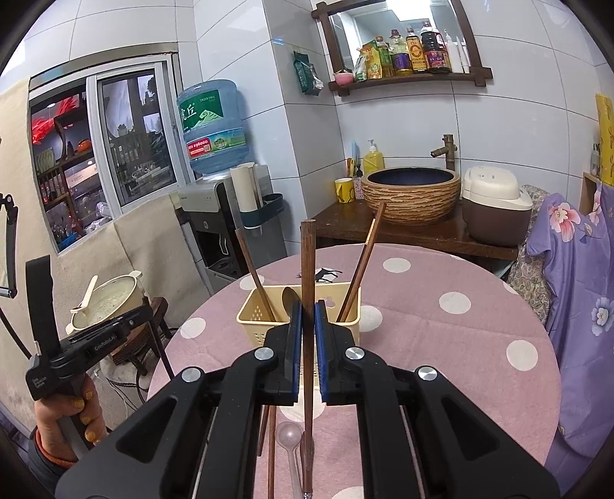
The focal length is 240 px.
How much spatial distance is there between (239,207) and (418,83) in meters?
0.934

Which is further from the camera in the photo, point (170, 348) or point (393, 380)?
point (170, 348)

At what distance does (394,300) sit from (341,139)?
935 mm

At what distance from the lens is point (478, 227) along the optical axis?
528mm

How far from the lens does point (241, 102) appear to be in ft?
2.817

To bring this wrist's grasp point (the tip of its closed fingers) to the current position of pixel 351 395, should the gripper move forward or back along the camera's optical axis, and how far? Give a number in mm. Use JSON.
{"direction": "back", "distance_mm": 67}

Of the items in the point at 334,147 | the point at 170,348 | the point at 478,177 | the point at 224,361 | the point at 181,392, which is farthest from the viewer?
the point at 334,147

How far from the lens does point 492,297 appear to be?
1.219 ft

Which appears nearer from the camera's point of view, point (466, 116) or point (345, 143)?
point (466, 116)

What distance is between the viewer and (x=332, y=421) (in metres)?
0.256

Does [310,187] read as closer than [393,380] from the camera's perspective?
No

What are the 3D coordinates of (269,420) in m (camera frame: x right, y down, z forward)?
(-0.054, 0.245, 0.266)

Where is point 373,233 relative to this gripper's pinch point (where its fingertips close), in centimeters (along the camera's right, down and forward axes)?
(7.3, -5.3, 13.2)

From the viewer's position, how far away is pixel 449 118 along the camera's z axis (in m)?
0.772

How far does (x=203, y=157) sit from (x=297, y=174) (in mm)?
378

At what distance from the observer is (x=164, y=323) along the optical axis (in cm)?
57.8

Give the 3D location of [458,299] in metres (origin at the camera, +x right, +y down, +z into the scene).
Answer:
(0.307, 0.106, 0.401)

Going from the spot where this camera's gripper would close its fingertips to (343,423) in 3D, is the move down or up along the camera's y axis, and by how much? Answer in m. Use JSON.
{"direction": "down", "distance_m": 0.199}

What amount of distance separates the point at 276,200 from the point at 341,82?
24.76 inches

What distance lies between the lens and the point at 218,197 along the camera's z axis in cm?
78.2

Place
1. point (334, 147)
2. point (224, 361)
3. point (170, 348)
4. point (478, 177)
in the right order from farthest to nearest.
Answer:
point (334, 147), point (478, 177), point (170, 348), point (224, 361)

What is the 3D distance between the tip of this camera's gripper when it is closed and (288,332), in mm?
37

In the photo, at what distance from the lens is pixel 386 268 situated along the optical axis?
21.90 inches

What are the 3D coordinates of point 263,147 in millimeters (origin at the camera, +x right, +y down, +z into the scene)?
(-185, -422, 921)

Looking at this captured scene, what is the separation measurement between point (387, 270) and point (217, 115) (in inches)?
31.05

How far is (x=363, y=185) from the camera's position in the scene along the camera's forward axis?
0.799 metres

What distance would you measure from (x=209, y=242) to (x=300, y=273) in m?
0.626
